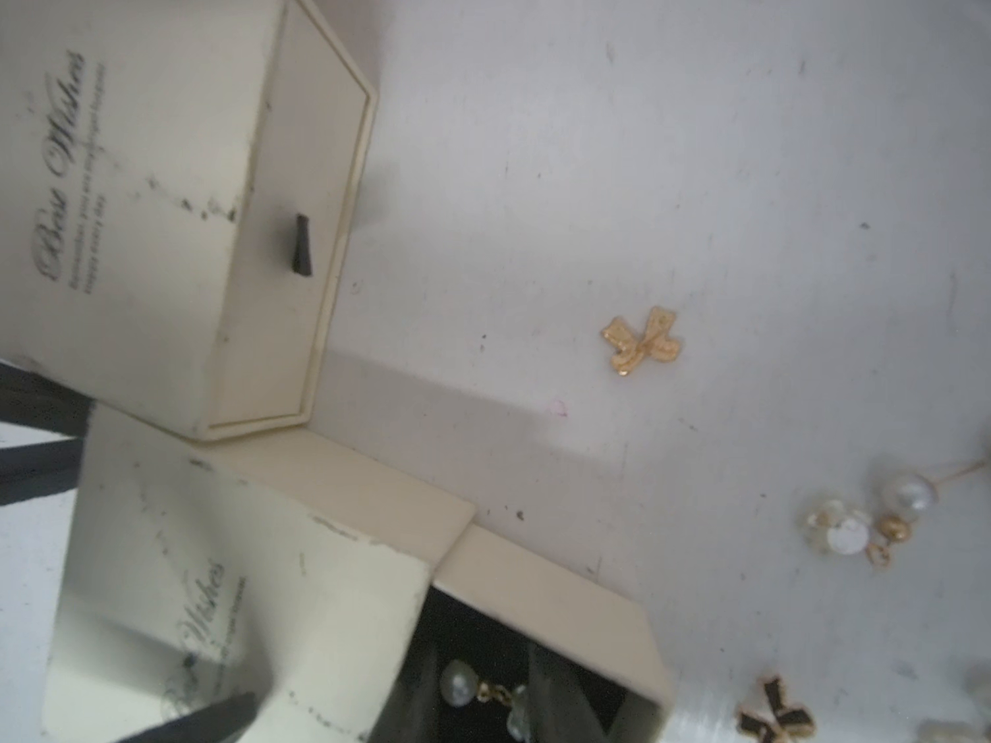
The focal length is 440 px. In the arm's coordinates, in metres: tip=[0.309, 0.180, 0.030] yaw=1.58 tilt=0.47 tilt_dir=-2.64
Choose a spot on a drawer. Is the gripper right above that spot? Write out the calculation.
Drawer: at (147, 133)
Spot straight below the gripper: (476, 612)
Gap right in the image ≈ -0.062 m
Gap up in the image ≈ 0.102 m
Image right, in the arm's axes = (cos(yaw), sin(yaw)) = (cos(1.58), sin(1.58)) = (-0.009, 1.000)
Image up, in the arm's axes = (-sin(yaw), cos(yaw)) = (-1.000, -0.009)
Move = gap right × image right + gap up × image up = -0.062 × (-0.009, 1.000) + 0.102 × (-1.000, -0.009) = (-0.101, -0.063) m
Goal = tip + move = (0.309, 0.180) + (-0.101, -0.063) = (0.208, 0.117) m
Distance to move = √((-0.101)² + (-0.063)²) = 0.119 m
Lined up (within 0.02 m)? 0.119 ≥ 0.02, so no
